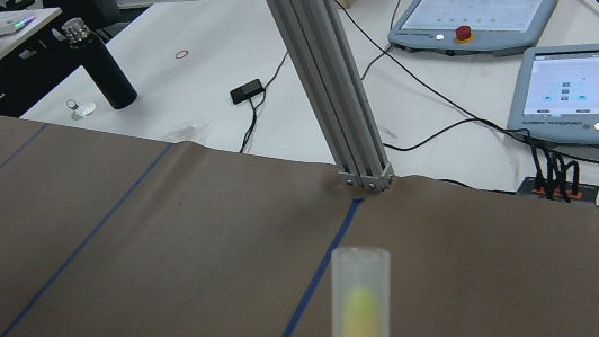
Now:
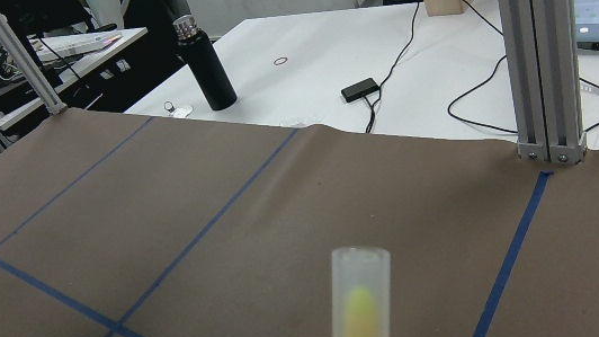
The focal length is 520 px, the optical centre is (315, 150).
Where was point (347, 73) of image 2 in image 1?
[239, 71]
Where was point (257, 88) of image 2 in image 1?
[156, 85]
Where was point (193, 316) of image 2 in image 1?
[57, 335]
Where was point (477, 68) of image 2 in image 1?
hidden
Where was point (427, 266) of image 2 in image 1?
[250, 288]
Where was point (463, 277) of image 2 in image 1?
[275, 298]
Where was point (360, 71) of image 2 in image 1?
[251, 70]
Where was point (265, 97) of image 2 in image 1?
[162, 96]
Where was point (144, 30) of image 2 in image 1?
[58, 11]
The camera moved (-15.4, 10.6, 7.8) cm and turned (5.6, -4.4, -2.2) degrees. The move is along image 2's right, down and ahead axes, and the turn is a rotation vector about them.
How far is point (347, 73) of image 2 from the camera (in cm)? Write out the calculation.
Same point in image 1: (239, 71)
Lens distortion: small
Without the rotation = (239, 71) rotated by (-5.6, 4.4, 2.2) degrees = (282, 121)
Parallax in x = 282 − 347 = -65 px
Pixels from centre = 282 − 315 = -33 px
Depth = (focal length × move right − pixels from centre × move ahead) ÷ parallax = (520 × (-15.4) − (-33) × 7.8) ÷ (-65) = (-8008 − (-257.4)) ÷ (-65) = -7750.6 ÷ (-65) = 119.2 cm
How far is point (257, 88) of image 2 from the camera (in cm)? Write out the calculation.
Same point in image 1: (156, 85)
Lens distortion: small
Without the rotation = (156, 85) rotated by (-5.6, 4.4, 2.2) degrees = (201, 132)
Parallax in x = 201 − 257 = -56 px
Pixels from centre = 201 − 315 = -114 px
Depth = (focal length × move right − pixels from centre × move ahead) ÷ parallax = (520 × (-15.4) − (-114) × 7.8) ÷ (-56) = (-8008 − (-889.2)) ÷ (-56) = -7118.8 ÷ (-56) = 127.1 cm
